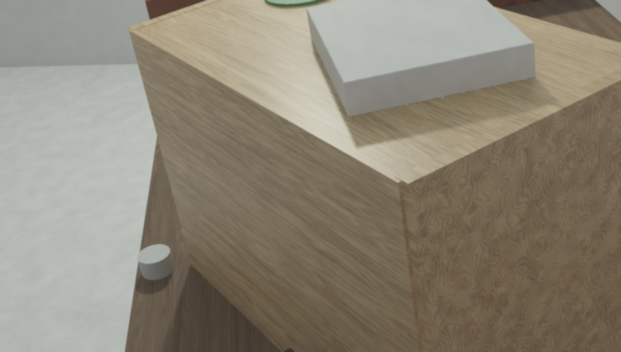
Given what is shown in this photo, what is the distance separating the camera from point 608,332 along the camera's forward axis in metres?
0.851

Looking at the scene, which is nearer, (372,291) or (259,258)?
(372,291)

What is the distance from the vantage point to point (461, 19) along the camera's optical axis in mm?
819

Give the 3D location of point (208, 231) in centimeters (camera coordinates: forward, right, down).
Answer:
(108.0, -12.2, 6.6)

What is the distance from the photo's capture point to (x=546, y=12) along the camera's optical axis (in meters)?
1.783

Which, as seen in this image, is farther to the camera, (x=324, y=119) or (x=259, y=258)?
(x=259, y=258)

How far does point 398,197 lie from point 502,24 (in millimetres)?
226

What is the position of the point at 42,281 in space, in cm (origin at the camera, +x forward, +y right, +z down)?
(252.8, -74.8, 29.5)

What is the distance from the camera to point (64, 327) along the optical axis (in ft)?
7.632

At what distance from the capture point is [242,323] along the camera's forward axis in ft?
3.533

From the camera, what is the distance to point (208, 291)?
3.751 ft

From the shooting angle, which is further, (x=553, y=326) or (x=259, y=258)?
(x=259, y=258)

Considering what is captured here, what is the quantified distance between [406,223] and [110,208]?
2.273 m

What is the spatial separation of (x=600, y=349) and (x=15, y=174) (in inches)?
104.14

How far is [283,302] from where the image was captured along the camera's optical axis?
37.47 inches

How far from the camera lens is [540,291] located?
772mm

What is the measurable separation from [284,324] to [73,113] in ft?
9.013
